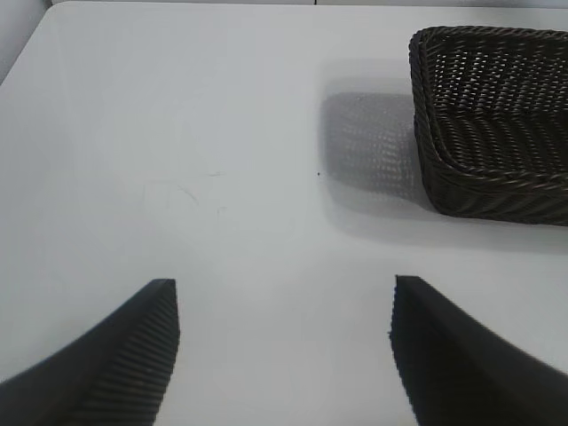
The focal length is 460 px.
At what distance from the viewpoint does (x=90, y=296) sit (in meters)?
0.37

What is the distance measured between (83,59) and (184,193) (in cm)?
25.7

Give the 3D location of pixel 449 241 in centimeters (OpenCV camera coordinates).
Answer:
(14.5, 3.6, 41.6)

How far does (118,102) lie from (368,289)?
0.35m

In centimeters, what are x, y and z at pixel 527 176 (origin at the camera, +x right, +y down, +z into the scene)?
(18.0, -2.0, 34.8)

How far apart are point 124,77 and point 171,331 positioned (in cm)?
49.9

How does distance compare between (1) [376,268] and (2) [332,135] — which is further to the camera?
(2) [332,135]

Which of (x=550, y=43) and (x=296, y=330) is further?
(x=550, y=43)

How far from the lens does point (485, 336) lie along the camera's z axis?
0.09 meters

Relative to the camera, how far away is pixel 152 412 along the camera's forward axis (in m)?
0.10

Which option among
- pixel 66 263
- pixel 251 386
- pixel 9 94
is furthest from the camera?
pixel 9 94

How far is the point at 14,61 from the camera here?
59.4 cm

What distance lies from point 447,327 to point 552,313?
13.39 inches

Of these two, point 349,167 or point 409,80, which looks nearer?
point 349,167

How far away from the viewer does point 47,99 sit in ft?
1.70

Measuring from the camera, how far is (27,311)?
14.17 inches

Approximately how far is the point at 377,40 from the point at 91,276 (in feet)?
1.50

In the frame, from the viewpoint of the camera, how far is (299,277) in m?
0.39

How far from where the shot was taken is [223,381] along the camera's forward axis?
33.3cm

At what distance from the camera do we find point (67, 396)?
0.07m

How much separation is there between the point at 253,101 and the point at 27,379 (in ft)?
1.57

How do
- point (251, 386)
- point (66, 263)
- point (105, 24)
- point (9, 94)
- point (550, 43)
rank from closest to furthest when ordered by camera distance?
point (251, 386) → point (66, 263) → point (550, 43) → point (9, 94) → point (105, 24)

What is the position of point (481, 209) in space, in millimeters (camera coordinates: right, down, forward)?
(170, 6, 406)
